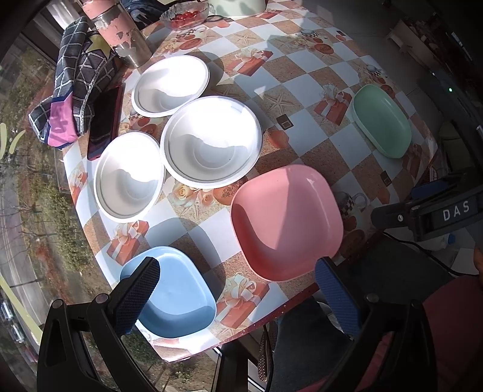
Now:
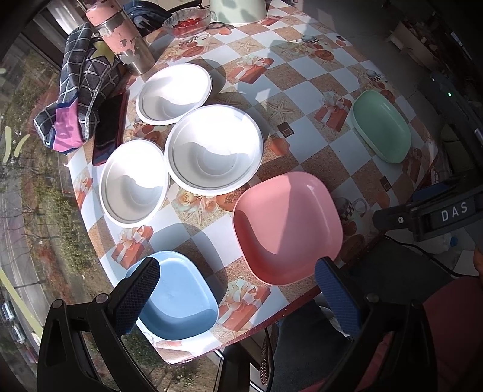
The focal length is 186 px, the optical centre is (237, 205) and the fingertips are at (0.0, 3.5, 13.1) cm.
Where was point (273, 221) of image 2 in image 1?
[272, 216]
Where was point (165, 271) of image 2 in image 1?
[163, 269]
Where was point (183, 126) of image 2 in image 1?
[179, 118]
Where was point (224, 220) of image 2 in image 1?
[221, 215]
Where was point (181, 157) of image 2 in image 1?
[178, 150]
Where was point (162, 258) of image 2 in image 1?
[158, 254]
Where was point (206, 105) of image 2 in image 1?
[203, 96]
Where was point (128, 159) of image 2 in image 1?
[123, 153]
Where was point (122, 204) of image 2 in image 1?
[117, 198]
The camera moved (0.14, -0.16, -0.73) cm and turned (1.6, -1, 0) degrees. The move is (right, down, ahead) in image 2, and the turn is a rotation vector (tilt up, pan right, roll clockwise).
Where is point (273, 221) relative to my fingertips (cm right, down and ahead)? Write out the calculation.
Match in image 1: (272, 216)
Lens distortion: small
Corrected for the turn = (272, 216) rotated by (-1.6, 1, 0) degrees = (275, 221)
Disparity in x = 275 - 273 = 2 px, too small to triangulate
Depth ≈ 25.5 cm
Right of the camera ≈ 5.1 cm
Down from the camera ≈ 2.3 cm
Offset = (right, down, depth) - fingertips = (5.1, 2.3, 25.5) - (0.0, 3.5, 13.1) = (5.1, -1.2, 12.4) cm
Is that point where the fingertips would close? no
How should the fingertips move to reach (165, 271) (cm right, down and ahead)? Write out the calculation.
Match in image 1: (163, 269)
Lens distortion: too large to triangulate
Depth ≈ 25.1 cm
Right of the camera ≈ -10.8 cm
Down from the camera ≈ 9.9 cm
Offset = (right, down, depth) - fingertips = (-10.8, 9.9, 25.1) - (0.0, 3.5, 13.1) = (-10.8, 6.4, 12.0) cm
Is that point where the fingertips would close? no
